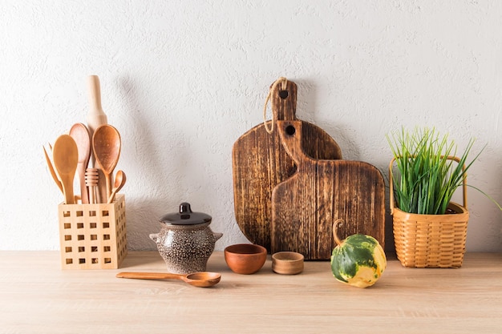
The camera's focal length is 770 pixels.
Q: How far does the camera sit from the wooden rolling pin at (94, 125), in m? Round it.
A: Relative to the camera, the wooden rolling pin at (94, 125) sits at a depth of 1.7 m.
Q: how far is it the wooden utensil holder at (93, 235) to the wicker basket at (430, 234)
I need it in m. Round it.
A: The wicker basket at (430, 234) lies at a distance from the wooden utensil holder at (93, 235) of about 0.7 m.
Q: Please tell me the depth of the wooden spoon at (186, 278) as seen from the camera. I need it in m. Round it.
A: Looking through the camera, the wooden spoon at (186, 278) is about 1.6 m away.
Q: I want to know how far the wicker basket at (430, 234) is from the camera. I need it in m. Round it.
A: The scene depth at the wicker basket at (430, 234) is 1.7 m.
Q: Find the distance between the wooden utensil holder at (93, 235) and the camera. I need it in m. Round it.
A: The depth of the wooden utensil holder at (93, 235) is 1.7 m.
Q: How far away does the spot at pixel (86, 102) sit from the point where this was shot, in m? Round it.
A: The distance between the lens and the spot at pixel (86, 102) is 1.8 m.
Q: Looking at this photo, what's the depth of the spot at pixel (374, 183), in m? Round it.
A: The camera is separated from the spot at pixel (374, 183) by 1.7 m.
